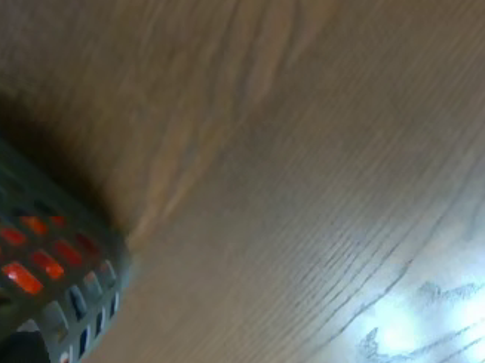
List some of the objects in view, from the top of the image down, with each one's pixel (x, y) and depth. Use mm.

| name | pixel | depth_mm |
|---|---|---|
| red object | [61, 248] | 317 |
| red object | [40, 258] | 295 |
| red object | [24, 279] | 273 |

